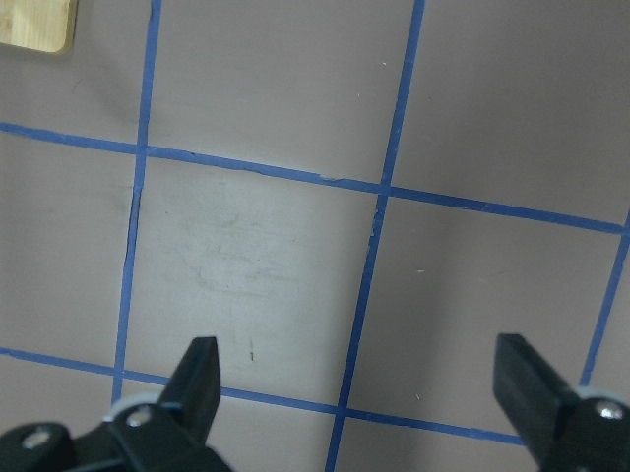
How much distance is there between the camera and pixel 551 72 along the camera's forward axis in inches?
16.60

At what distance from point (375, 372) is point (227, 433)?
0.173 m

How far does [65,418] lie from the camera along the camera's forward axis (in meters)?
0.499

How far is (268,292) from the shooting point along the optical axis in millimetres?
467

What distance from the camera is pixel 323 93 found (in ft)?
1.419

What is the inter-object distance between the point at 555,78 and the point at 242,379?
42.5 centimetres

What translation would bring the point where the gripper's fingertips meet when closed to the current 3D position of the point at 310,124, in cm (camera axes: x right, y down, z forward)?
(-2.3, -14.3, 27.8)

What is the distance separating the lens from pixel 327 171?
17.50 inches

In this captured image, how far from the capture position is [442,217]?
1.468ft

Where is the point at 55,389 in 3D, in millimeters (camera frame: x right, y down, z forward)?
(-288, 168, 494)

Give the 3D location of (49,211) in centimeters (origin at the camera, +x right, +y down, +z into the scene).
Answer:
(-27.4, -2.3, 46.1)

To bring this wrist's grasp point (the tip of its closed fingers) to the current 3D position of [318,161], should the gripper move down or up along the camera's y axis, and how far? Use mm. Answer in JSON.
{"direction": "up", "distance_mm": 109}

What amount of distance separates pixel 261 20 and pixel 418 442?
1.484 ft

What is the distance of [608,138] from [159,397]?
1.512ft

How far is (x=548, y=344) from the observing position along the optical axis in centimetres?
46.5

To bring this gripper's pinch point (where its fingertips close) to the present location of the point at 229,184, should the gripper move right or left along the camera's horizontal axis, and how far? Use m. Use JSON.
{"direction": "left", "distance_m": 0.102}

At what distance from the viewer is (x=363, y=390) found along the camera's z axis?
481 millimetres

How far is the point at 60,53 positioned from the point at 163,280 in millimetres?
238

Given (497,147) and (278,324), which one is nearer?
(497,147)

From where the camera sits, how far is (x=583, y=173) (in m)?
0.436

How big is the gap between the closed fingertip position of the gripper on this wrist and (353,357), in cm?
32.9

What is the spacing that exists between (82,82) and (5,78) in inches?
2.99

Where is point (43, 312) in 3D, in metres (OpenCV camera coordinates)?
(-0.292, 0.081, 0.479)

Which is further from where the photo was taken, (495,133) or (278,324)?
(278,324)
